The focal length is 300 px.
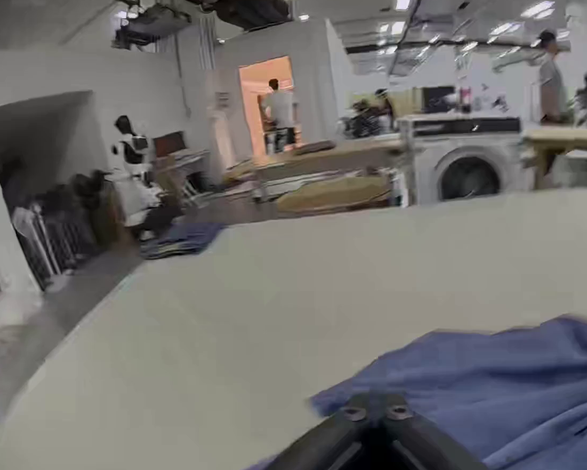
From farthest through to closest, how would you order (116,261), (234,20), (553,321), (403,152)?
(234,20), (116,261), (403,152), (553,321)

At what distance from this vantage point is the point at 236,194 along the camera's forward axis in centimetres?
502.7

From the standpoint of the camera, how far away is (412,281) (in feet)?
1.847

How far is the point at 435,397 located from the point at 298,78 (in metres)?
6.449

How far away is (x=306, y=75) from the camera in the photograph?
5.713 m

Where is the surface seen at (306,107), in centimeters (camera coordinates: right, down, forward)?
(16.8, -262.6, 597.6)

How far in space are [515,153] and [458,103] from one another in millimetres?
582

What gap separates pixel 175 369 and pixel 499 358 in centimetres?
50.7

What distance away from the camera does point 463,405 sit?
258 millimetres

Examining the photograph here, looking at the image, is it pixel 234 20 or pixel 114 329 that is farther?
pixel 234 20

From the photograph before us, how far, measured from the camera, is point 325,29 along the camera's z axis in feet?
17.357

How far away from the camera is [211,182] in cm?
613.4

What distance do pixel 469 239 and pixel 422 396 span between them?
1.693 ft

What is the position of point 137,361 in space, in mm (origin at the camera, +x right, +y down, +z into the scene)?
(-320, 234, 525)

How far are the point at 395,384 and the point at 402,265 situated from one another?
35.3 centimetres

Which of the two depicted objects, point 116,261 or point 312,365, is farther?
point 116,261

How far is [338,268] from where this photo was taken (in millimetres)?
693

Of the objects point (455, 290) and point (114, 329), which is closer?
point (455, 290)

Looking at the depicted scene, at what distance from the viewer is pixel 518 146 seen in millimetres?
1171

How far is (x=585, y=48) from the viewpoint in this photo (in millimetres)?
3233

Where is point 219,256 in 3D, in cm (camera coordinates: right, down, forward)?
(-22.7, 6.2, 92.4)

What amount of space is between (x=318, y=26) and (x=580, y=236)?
637.7 cm

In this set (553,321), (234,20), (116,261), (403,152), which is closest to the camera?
(553,321)
